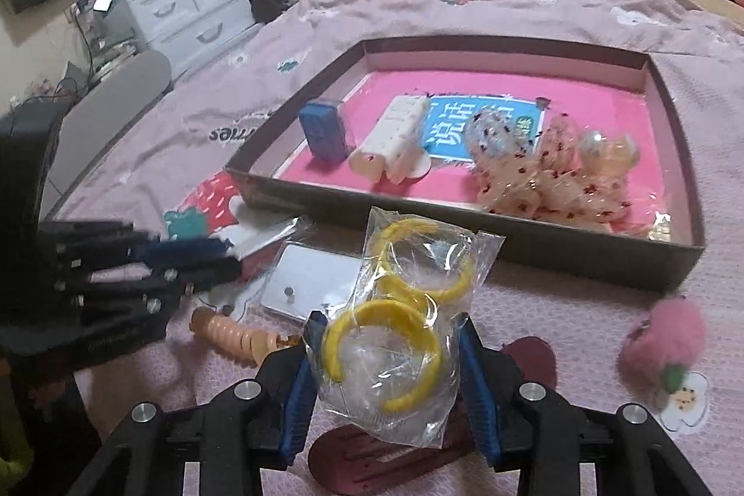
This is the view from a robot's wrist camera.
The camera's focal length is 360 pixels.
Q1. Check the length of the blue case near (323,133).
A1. I'd say 5.5 centimeters.

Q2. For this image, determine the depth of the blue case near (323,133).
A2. 25.3 centimeters or so.

